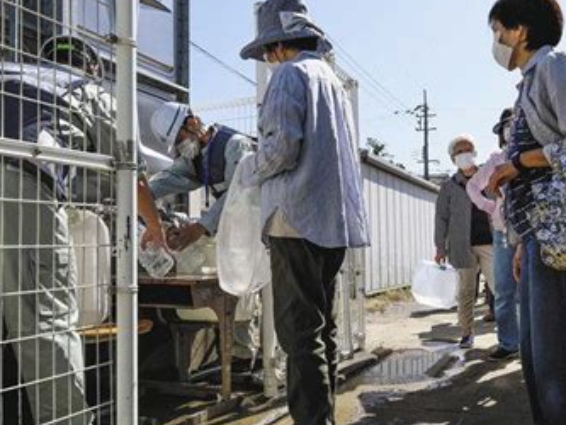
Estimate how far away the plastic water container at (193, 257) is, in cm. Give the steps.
Edges: (172, 253), (215, 253)
Actual size: about 22.5 cm
Apparent size = 215 - 172 = 43 px
Focal length: about 600 px
Depth = focal length * actual size / apparent size = 600 * 22.5 / 43 = 314.0 cm
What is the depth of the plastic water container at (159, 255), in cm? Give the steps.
Edges: (138, 233), (172, 269)
Actual size: about 24.8 cm
Apparent size = sqrt((172 - 138)^2 + (269 - 233)^2) = 50 px
Depth = focal length * actual size / apparent size = 600 * 24.8 / 50 = 297.6 cm
